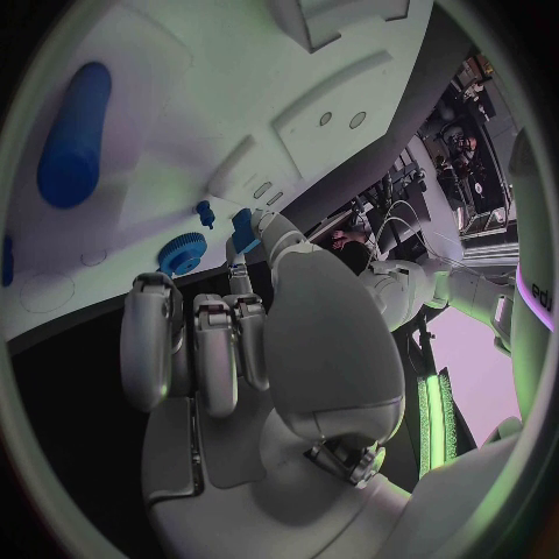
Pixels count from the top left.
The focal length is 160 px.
camera depth of the small blue peg near (205, 211): 5 in
camera depth of the surface at (223, 241): 10 in
camera depth of the surface at (238, 148): 4 in
